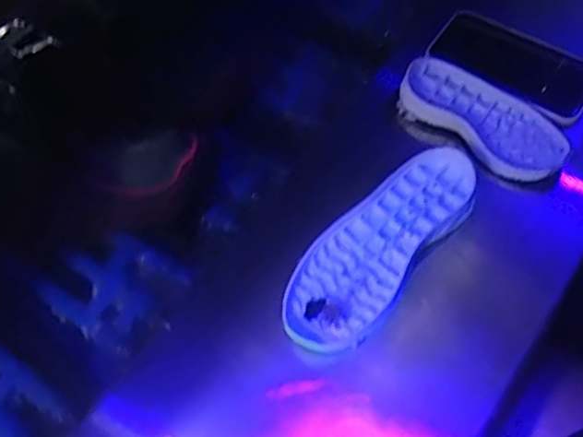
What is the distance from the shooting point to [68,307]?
579 millimetres

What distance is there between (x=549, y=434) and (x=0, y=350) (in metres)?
0.49

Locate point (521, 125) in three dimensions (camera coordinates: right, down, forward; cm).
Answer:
(20.4, -8.2, 56.5)

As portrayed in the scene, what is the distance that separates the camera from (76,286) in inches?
23.20

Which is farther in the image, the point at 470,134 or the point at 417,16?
the point at 417,16

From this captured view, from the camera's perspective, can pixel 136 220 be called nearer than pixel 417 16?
Yes

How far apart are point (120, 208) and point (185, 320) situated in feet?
0.38

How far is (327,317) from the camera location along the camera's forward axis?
0.48 metres

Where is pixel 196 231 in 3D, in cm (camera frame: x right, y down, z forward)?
(-8.6, 1.2, 59.1)

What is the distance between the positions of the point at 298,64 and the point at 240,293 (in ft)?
0.89

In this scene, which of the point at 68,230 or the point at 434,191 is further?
the point at 68,230

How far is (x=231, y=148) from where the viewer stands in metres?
0.67

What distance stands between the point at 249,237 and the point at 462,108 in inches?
8.86

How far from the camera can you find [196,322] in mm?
570

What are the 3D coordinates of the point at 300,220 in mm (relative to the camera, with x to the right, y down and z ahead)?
(8, 2, 615)

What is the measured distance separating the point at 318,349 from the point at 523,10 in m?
1.15

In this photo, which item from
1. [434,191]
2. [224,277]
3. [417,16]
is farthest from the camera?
[417,16]

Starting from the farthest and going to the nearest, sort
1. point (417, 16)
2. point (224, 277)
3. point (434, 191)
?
point (417, 16) → point (224, 277) → point (434, 191)

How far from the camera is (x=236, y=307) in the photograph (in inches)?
22.90

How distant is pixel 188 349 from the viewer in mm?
565

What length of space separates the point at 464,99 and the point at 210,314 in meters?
0.30

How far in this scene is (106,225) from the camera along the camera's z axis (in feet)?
2.00

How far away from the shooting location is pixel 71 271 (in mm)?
599
